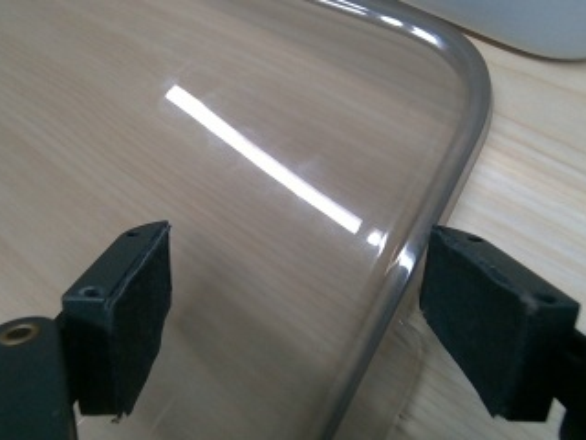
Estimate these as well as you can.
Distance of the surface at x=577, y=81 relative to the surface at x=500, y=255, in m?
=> 0.097 m
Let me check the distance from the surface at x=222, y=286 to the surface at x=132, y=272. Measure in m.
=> 0.045 m
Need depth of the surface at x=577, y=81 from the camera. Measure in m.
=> 0.140 m
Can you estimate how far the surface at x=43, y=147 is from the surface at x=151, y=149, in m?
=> 0.039 m
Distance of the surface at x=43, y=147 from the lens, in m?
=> 0.131 m
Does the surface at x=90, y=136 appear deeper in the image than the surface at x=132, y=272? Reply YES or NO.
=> YES
